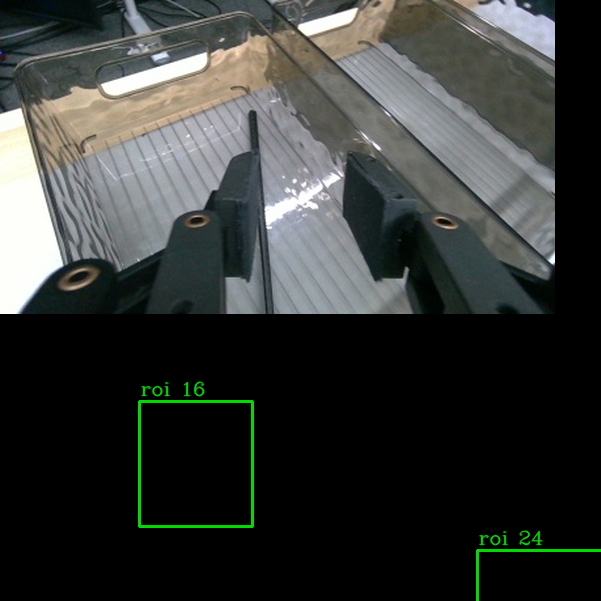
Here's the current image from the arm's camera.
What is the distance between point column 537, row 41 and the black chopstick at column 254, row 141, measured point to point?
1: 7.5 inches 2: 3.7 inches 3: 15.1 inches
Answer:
3: 15.1 inches
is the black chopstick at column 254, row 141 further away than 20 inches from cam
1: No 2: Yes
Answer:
1: No
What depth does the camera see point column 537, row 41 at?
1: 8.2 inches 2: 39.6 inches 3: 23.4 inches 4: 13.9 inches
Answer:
4: 13.9 inches
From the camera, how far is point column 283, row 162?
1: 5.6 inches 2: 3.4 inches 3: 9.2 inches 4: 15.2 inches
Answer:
3: 9.2 inches
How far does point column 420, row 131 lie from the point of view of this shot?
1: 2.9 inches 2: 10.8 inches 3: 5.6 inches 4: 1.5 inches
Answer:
2: 10.8 inches
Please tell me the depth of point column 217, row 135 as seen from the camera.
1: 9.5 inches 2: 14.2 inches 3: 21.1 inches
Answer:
1: 9.5 inches
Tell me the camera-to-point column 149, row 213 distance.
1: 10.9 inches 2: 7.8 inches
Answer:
2: 7.8 inches
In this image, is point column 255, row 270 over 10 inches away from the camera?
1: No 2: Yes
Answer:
1: No
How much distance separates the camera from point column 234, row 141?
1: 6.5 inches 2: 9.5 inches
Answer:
2: 9.5 inches
